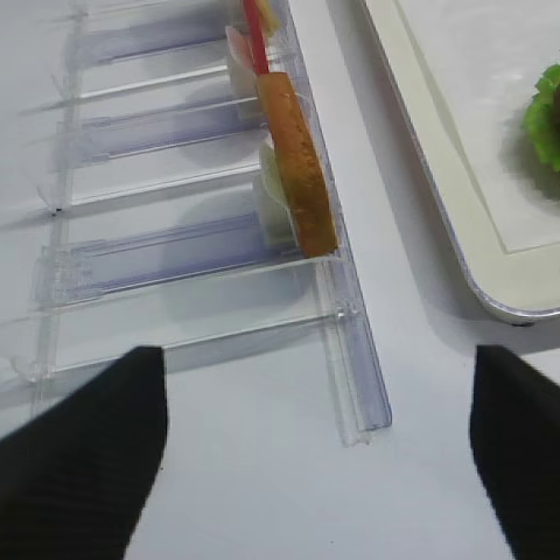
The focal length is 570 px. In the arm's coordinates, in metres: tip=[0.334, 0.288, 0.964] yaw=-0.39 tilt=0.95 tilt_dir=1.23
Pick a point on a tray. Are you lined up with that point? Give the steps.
Tray: at (460, 247)
Going straight down, the gripper lands at: (347, 519)
Error right in the image ≈ 0.070 m
Error up in the image ≈ 0.137 m
Image right, in the arm's axes = (cos(yaw), sin(yaw)) = (cos(-0.39), sin(-0.39)) = (0.925, -0.380)
Image up, in the arm's axes = (-sin(yaw), cos(yaw)) = (0.380, 0.925)
Move = error right × image right + error up × image up = 0.070 × (0.925, -0.380) + 0.137 × (0.380, 0.925) = (0.117, 0.100) m
Goal = tip + move = (0.334, 0.288) + (0.117, 0.100) = (0.451, 0.388) m
Distance to move = √(0.117² + 0.100²) = 0.154 m
Lined up (within 0.02 m)? 0.154 ≥ 0.02, so no
